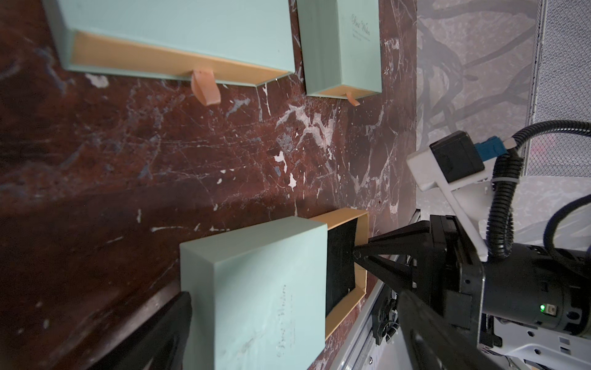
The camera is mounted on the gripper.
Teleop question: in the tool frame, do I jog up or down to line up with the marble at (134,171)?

up

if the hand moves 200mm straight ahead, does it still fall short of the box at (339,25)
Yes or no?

no

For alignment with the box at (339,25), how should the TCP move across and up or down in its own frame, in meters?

0.034 right; 0.117 up

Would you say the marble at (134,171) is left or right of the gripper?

left

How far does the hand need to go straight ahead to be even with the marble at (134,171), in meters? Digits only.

0.023

